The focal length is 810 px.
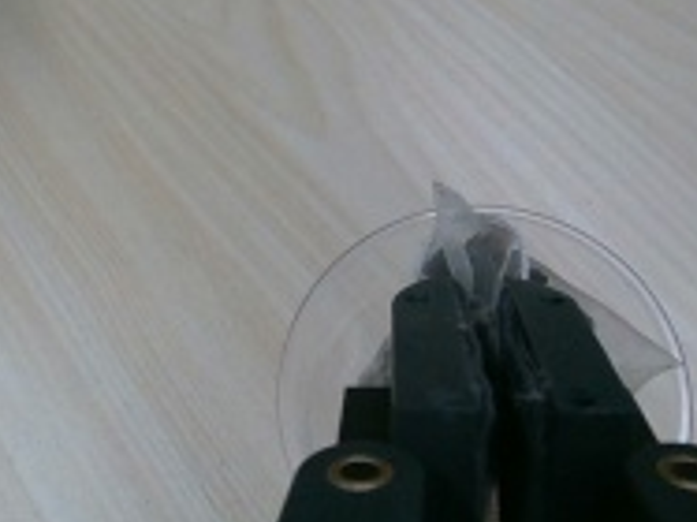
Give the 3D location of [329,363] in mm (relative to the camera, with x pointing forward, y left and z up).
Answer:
(239, 5, -30)

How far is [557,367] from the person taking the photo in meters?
0.083

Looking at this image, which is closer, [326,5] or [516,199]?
[516,199]

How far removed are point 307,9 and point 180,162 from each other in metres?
0.075

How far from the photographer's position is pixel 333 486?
0.069 metres

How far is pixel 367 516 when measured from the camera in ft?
0.213

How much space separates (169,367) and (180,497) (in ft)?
0.126

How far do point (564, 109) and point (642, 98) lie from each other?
2.8 cm

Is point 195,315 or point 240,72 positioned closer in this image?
point 195,315

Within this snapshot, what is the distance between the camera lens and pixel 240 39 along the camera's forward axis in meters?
0.293

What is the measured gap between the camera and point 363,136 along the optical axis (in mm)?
273

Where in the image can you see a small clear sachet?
(464, 240)

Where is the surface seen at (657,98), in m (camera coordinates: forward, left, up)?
(0.273, -0.106, 0.056)

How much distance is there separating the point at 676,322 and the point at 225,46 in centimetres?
17.9

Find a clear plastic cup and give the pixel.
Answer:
(337, 356)

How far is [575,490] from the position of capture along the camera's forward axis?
76mm

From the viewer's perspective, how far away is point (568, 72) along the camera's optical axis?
0.918 ft

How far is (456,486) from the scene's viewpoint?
0.255ft

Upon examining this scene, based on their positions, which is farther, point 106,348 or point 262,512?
point 106,348
